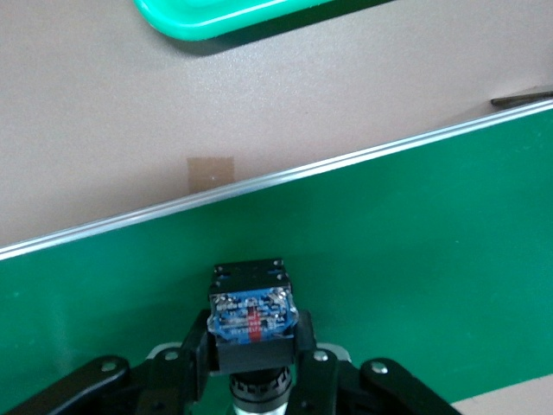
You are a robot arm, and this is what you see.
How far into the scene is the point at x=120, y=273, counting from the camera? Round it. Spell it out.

Fifteen centimetres

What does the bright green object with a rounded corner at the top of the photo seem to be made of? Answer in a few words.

Smooth, shiny plastic

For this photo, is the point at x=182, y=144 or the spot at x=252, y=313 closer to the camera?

The spot at x=252, y=313

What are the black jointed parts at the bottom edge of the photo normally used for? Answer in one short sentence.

They are normally used for gripping and holding objects.

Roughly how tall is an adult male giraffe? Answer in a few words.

About 5 to 5.5 metres

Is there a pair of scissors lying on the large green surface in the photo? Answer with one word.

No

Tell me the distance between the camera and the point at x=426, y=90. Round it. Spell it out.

Twenty-one centimetres

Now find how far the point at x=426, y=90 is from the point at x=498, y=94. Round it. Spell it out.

Five centimetres

